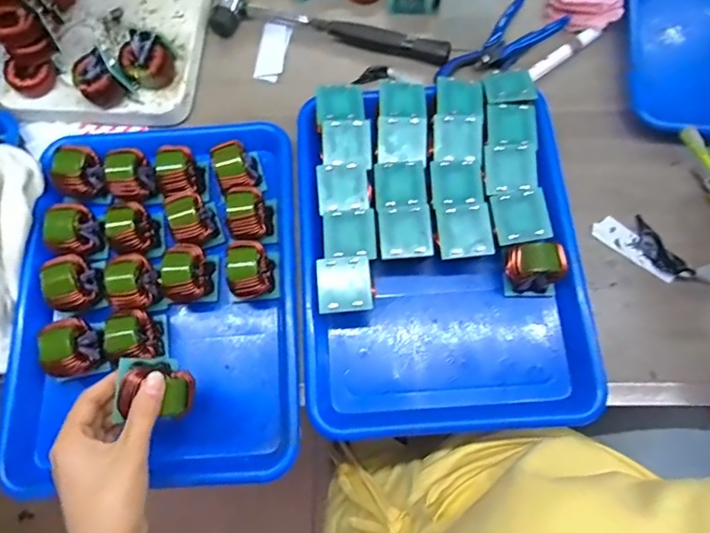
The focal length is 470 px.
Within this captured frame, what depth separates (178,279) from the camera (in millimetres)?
402

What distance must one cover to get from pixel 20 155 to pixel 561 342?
0.525 meters

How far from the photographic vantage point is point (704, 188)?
0.465 m

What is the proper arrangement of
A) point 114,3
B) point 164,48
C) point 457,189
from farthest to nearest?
point 114,3
point 164,48
point 457,189

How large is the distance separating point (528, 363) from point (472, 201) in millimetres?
153

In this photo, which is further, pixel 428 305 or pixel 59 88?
pixel 59 88

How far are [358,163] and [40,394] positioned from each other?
1.154ft

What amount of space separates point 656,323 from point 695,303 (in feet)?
0.130

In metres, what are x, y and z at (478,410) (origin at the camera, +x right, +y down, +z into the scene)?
(0.107, 0.125, 0.406)

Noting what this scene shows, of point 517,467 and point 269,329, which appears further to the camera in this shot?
point 269,329

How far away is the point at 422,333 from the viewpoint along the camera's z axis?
43.4 centimetres

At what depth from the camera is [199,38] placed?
52.1 cm

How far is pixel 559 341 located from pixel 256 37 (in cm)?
46.1

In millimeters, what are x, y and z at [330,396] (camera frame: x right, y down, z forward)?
(-20, 111, 398)

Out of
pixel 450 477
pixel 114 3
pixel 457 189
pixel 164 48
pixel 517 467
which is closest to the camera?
pixel 517 467

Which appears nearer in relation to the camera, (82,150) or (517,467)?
(517,467)

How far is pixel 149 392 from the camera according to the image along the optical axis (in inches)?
12.44

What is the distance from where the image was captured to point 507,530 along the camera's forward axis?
244mm

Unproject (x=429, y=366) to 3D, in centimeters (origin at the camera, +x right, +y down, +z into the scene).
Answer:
(6.8, 9.1, 42.3)

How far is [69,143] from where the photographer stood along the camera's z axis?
45.4 centimetres

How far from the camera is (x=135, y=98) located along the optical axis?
48.4 centimetres

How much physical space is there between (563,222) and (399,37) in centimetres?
26.5

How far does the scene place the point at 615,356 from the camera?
0.423 meters
